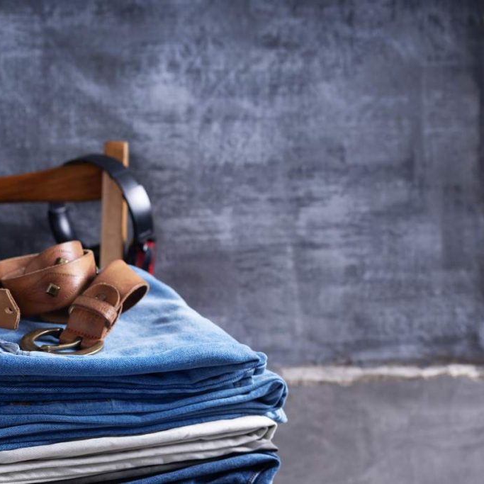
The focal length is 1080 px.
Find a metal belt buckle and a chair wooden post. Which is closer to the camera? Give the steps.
Metal belt buckle: at (58, 348), depth ≈ 89.0 cm
Chair wooden post: at (113, 209), depth ≈ 127.1 cm
Compare the depths: 89.0 < 127.1
Closer: metal belt buckle
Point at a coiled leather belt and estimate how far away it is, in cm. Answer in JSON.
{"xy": [59, 296], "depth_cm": 95.1}
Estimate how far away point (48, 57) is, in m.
1.350
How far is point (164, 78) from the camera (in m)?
1.375
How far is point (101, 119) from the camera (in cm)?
136.9
